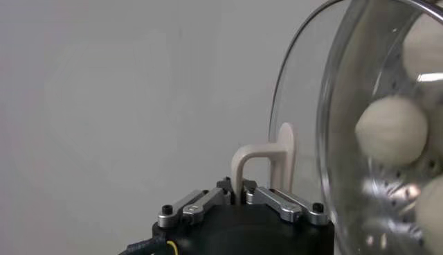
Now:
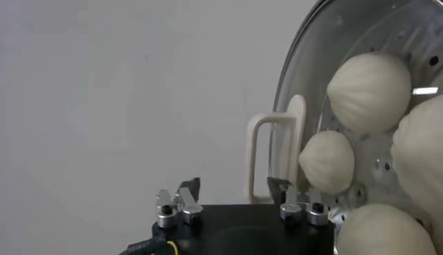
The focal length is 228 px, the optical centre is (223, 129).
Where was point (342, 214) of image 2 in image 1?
[406, 188]
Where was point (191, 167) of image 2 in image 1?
[227, 145]
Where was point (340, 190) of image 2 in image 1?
[407, 161]
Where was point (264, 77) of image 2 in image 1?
[305, 51]
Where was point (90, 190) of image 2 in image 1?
[128, 166]
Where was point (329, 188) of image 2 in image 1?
[394, 159]
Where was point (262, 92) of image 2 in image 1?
[303, 66]
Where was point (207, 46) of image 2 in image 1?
[245, 18]
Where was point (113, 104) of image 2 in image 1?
[149, 81]
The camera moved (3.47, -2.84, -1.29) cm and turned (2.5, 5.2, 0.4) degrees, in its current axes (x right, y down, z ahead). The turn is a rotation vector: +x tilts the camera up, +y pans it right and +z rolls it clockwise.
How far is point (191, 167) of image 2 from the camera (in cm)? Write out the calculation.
Same point in image 1: (227, 145)
Lens distortion: small
Corrected for the turn = (227, 145) rotated by (-2.5, -5.2, -0.4) degrees = (206, 155)
Parallax in x = 206 - 191 = 15 px
Pixels from centre = 206 - 223 = -17 px
Depth = (focal length * move right - pixels from centre * move ahead) / parallax = (228 * 3.47 - (-17) * (-1.29)) / 15 = (791.16 - 21.93) / 15 = 769.23 / 15 = 51.3 cm
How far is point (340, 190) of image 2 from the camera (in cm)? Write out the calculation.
Same point in image 1: (407, 161)
Lens distortion: small
Corrected for the turn = (407, 161) rotated by (-2.5, -5.2, -0.4) degrees = (376, 168)
Parallax in x = 376 - 340 = 36 px
Pixels from centre = 376 - 223 = 153 px
Depth = (focal length * move right - pixels from centre * move ahead) / parallax = (228 * 3.47 - 153 * (-1.29)) / 36 = (791.16 - (-197.37)) / 36 = 988.53 / 36 = 27.5 cm
